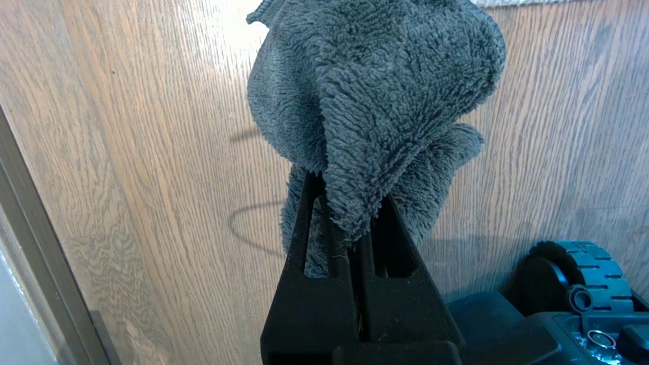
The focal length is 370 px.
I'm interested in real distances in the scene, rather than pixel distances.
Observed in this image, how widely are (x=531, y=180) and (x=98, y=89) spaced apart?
0.584 m

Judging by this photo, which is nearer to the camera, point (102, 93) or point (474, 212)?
point (102, 93)

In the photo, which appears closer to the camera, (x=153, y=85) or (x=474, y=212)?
(x=153, y=85)

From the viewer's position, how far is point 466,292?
1.940 ft

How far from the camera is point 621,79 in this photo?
460 millimetres

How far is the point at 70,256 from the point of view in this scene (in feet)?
1.827

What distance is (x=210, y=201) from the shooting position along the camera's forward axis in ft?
1.708

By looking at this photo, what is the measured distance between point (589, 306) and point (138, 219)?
591 millimetres

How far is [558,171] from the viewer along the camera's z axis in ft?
1.672

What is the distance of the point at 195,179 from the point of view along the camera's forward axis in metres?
0.506

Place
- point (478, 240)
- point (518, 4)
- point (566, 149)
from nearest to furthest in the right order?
point (518, 4) < point (566, 149) < point (478, 240)

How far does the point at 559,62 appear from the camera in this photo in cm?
45.1

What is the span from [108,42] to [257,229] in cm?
30.7

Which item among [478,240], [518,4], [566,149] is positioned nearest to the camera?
[518,4]

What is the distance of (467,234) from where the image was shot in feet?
1.799

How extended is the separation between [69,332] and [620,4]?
863mm

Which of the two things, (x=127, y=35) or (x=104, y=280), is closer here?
(x=127, y=35)

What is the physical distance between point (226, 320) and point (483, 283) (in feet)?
1.386

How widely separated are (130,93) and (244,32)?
0.546ft

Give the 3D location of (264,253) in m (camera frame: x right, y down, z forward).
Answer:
(-0.093, 0.110, 0.559)

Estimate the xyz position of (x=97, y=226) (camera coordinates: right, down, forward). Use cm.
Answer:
(-34.0, 6.6, 53.5)

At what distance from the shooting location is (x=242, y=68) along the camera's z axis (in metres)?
0.445

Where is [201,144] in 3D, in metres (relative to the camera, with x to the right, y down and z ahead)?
(-0.165, -0.050, 0.486)
